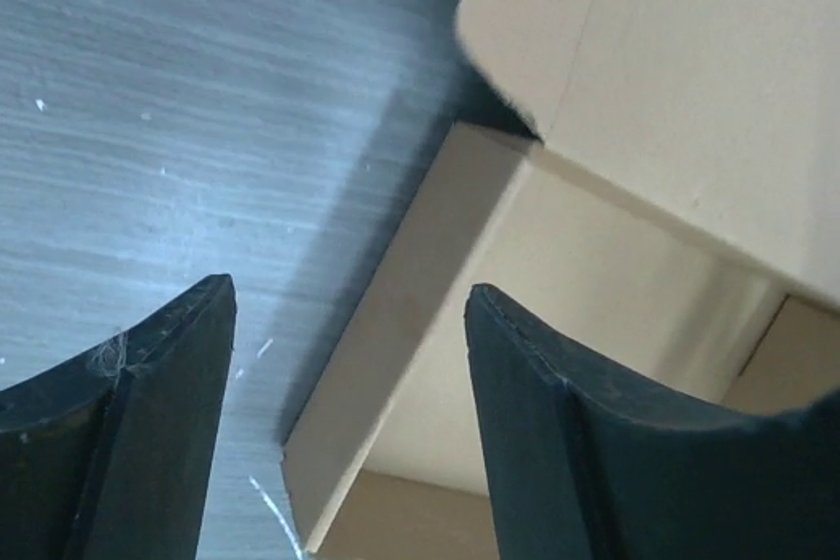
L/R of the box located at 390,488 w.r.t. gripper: Right
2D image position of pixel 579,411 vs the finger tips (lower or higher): Lower
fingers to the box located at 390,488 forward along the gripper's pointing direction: 1.5 cm
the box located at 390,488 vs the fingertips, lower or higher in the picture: Lower
